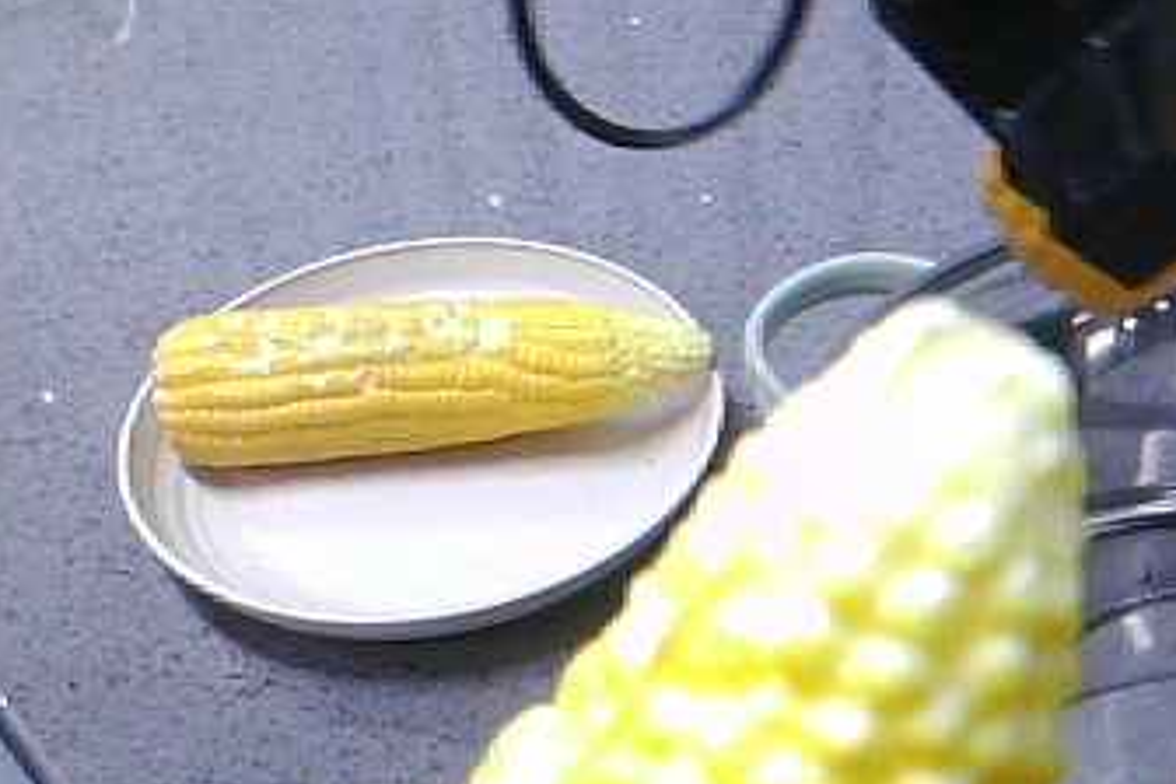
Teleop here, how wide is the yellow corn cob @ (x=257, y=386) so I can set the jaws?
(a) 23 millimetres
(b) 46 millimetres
(b) 46 millimetres
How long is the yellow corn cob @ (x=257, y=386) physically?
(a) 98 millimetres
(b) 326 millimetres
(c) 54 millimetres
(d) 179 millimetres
(d) 179 millimetres
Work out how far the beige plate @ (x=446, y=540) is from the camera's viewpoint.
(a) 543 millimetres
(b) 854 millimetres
(a) 543 millimetres
